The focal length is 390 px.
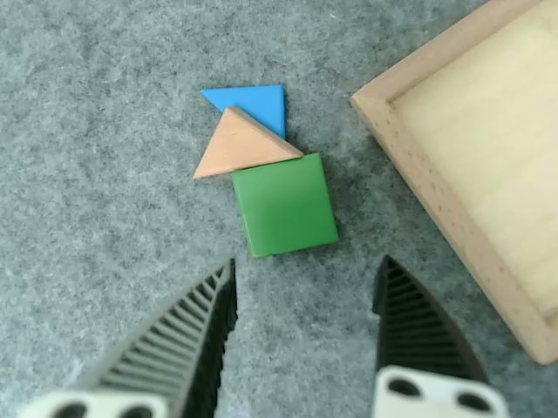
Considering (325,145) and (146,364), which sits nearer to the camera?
(146,364)

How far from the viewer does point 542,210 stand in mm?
135

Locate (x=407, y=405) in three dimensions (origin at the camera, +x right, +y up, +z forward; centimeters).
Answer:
(2.4, -3.5, 7.2)

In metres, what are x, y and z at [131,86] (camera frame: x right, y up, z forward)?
(-0.060, 0.051, 0.160)

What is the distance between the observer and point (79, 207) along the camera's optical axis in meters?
0.162

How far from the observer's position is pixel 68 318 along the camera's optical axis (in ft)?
0.531

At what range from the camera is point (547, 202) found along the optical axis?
0.135m

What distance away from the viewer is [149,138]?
0.158 meters

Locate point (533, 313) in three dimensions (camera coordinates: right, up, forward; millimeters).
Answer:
(85, -34, 131)

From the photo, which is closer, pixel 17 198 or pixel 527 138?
pixel 527 138

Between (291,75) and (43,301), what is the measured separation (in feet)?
0.449

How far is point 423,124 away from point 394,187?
0.97 inches

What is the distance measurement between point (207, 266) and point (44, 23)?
4.92 inches

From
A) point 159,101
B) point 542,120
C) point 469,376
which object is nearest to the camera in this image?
point 469,376

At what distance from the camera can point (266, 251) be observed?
140 mm

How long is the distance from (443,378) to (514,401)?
3.32 inches

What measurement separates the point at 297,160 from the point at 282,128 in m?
0.016

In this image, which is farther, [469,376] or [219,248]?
[219,248]

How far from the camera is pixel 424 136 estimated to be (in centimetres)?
14.1

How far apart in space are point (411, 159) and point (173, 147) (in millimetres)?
90

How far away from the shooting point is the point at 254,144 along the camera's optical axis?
0.136 meters

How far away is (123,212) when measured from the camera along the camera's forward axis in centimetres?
15.9

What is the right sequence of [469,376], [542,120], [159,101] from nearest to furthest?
1. [469,376]
2. [542,120]
3. [159,101]
